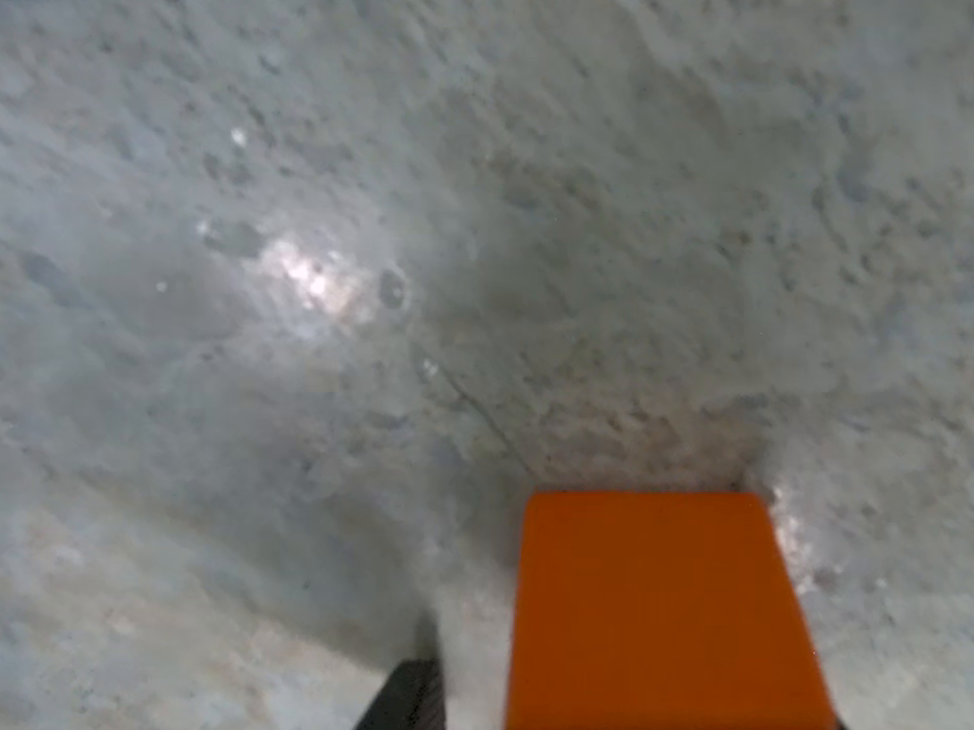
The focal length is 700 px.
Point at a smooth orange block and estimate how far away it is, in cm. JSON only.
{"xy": [670, 710], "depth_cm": 6.2}
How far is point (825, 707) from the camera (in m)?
0.063
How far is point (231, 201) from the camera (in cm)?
7.0
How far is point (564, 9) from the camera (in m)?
0.063
